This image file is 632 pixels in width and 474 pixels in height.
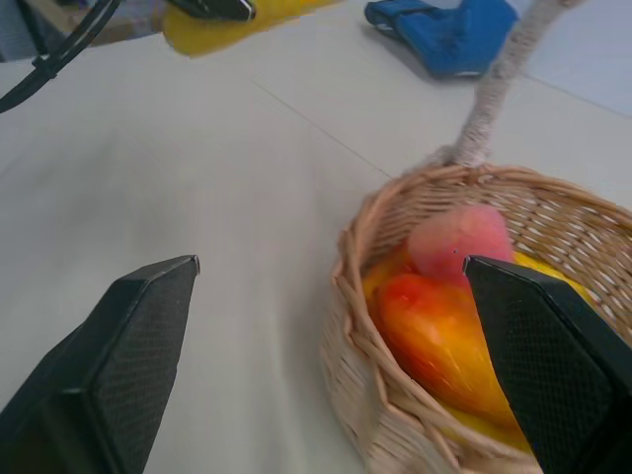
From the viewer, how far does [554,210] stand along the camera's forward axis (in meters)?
0.27

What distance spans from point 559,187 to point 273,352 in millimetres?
226

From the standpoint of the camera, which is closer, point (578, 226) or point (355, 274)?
point (355, 274)

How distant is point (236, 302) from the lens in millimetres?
285

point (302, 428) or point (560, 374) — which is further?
point (302, 428)

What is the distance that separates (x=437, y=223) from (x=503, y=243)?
0.124ft

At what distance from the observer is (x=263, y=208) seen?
0.36 metres

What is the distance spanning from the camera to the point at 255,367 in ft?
0.83

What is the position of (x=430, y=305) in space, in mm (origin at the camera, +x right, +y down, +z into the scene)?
(63, 37, 204)

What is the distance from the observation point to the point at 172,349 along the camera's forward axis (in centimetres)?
8.4

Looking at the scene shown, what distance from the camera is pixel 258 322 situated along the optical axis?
0.28m

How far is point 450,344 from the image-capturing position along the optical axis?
0.616 ft

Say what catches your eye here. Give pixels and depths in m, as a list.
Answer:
- orange-yellow mango (434, 337): 0.191 m
- pink peach (459, 242): 0.222 m

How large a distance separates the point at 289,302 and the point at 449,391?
135mm

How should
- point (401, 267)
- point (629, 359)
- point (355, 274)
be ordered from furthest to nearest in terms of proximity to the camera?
point (401, 267) > point (355, 274) > point (629, 359)

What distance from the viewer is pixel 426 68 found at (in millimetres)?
601

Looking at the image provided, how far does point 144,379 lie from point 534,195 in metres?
0.28

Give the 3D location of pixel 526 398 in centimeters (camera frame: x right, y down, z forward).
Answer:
(4.1, 3.1, 7.4)
